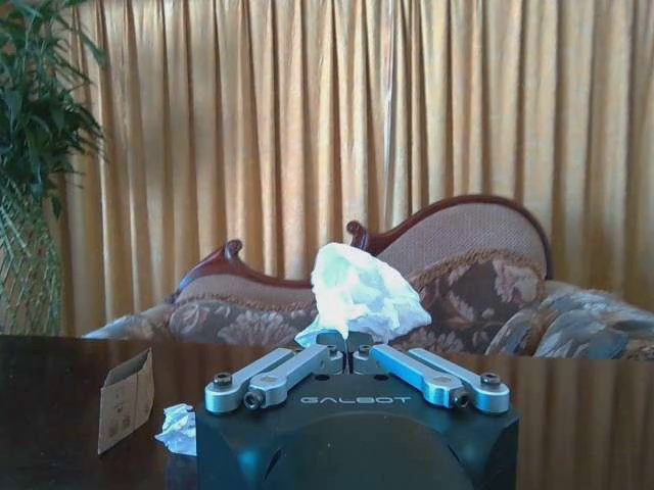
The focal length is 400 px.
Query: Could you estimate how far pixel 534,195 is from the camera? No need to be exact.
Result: ~7 ft
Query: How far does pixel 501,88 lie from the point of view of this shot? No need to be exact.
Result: ~7 ft
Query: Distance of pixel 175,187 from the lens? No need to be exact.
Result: ~8 ft
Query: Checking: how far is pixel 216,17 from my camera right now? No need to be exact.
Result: ~7 ft
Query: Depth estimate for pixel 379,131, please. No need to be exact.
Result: ~7 ft
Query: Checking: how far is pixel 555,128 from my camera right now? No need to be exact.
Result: ~7 ft
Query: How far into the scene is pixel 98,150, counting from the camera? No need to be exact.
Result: ~8 ft
